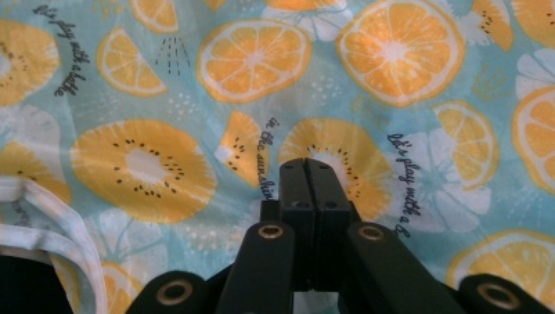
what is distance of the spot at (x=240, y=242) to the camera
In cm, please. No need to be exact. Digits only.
9

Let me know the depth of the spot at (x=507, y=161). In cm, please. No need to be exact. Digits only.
12

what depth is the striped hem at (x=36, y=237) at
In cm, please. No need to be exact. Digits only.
9

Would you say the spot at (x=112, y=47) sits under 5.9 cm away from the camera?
no

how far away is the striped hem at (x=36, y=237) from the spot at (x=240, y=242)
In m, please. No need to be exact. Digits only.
0.06

